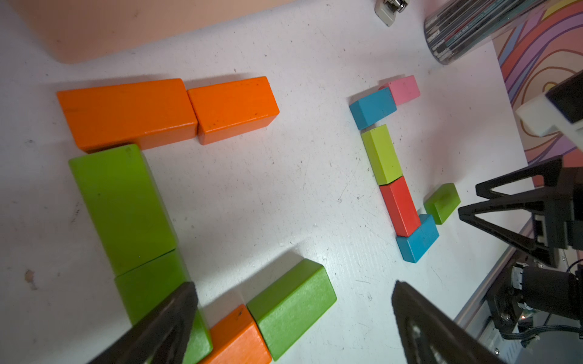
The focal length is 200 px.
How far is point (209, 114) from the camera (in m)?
0.131
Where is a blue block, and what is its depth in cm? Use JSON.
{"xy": [373, 106], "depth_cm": 22.6}
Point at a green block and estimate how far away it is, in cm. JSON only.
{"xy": [286, 308], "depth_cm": 13.9}
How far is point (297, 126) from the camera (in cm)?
19.3
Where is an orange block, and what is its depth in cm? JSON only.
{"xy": [142, 114], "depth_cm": 11.5}
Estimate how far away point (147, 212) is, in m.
0.110
